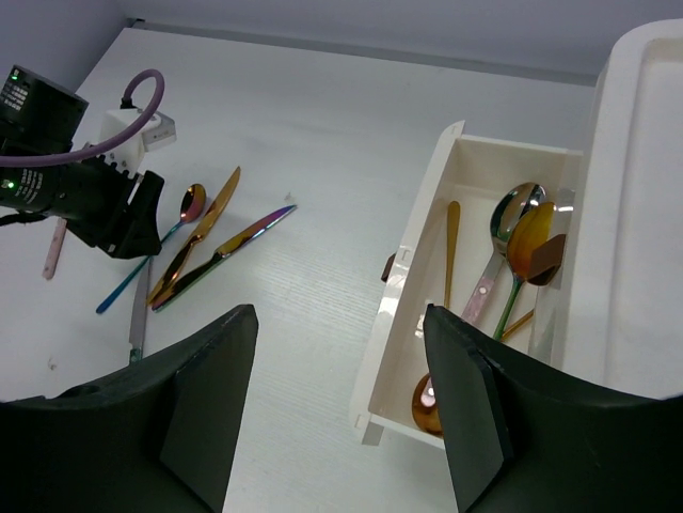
(1) In terms of depth, which comes first from the camera: the point at 475,89 or the point at 435,162?
Solution: The point at 435,162.
(2) what's the real distance the point at 435,162 to the point at 590,71
Roughly is fine.
Solution: 35 centimeters.
(3) Estimate the real-world distance between the point at 475,89 and the point at 317,180. Roughly is fine.
Solution: 24 centimeters.
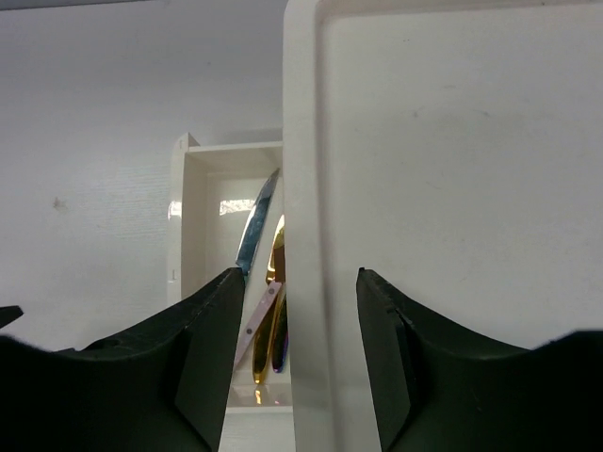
(4) In terms of depth, which comes first from the camera: the point at 240,168 or the point at 525,298?
Solution: The point at 525,298.
(5) what's the real distance the point at 110,62 to the point at 527,67
Roughly is fine.
Solution: 46 centimeters.
(6) Estimate the real-world distance between the point at 525,298 and the point at 303,314. Roughly is fine.
Solution: 9 centimeters.
